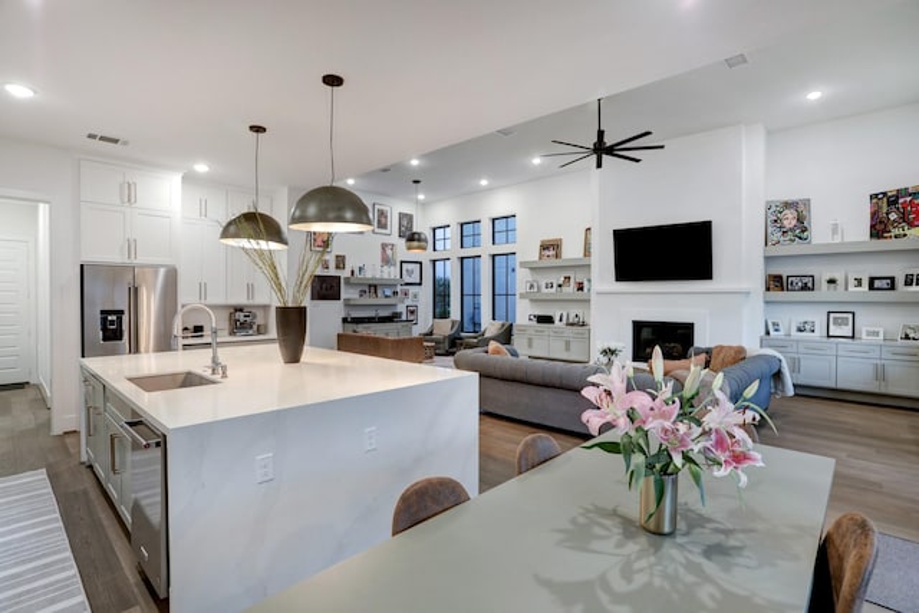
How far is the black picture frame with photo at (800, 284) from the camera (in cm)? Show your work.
Endpoints: (785, 283), (815, 283)
True span: about 40.6 cm
Span in pixels = 815 - 785 = 30 px
Focal length: about 450 px
Depth = focal length * true span / span in pixels = 450 * 40.6 / 30 = 609.0 cm
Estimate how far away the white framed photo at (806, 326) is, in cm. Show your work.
Endpoints: (792, 327), (817, 327)
True span: about 35.0 cm
Span in pixels = 817 - 792 = 25 px
Depth = focal length * true span / span in pixels = 450 * 35.0 / 25 = 630.0 cm
